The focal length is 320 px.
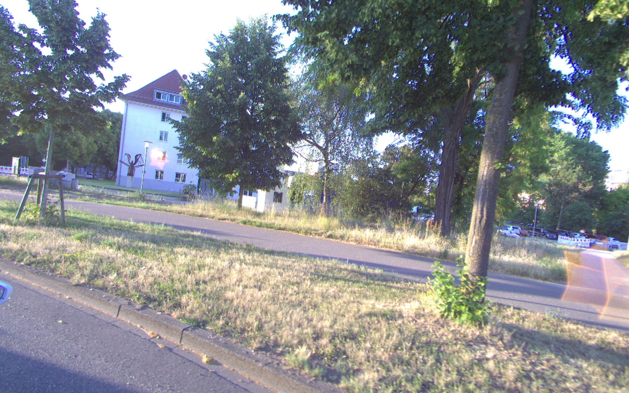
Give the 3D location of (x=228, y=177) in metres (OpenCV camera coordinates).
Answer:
(-4.27, -1.28, 15.76)

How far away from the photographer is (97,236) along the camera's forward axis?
7.49 m

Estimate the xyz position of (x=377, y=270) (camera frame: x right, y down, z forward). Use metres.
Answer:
(1.43, 1.45, 7.54)

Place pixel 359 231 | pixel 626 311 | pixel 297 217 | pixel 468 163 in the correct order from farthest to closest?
pixel 468 163 > pixel 297 217 > pixel 359 231 > pixel 626 311

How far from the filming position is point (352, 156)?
19.6 m

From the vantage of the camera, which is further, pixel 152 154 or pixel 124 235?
pixel 152 154

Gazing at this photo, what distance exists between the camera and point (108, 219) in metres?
10.2

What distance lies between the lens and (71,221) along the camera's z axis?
28.2 feet

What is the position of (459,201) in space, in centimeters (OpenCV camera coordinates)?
(940, -26, 2110)

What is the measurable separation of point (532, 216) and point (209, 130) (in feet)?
182

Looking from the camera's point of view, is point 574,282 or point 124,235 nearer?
point 124,235

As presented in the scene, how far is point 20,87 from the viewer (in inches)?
299

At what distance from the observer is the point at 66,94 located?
7748mm

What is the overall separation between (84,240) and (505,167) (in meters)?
7.96

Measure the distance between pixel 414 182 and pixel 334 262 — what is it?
53.9ft

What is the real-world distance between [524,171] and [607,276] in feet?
18.4

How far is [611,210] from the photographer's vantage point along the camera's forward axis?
74.7 m

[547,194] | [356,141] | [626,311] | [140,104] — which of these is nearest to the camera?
[626,311]

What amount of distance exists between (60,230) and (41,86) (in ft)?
10.4

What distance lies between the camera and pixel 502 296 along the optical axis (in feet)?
21.7

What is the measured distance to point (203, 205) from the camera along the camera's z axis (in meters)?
17.3

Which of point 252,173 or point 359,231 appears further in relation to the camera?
point 252,173

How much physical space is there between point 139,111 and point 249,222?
40815mm
